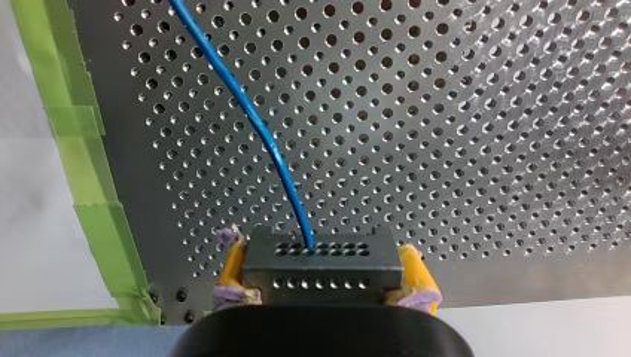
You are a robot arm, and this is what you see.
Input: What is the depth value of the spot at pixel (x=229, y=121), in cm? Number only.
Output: 36.2
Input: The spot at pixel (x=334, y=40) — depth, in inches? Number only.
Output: 13.1
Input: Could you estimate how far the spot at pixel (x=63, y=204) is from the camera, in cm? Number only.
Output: 40.4
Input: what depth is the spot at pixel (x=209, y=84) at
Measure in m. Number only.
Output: 0.347
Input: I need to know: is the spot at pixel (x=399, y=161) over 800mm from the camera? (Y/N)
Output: N.
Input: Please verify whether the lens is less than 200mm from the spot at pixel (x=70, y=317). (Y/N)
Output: N.
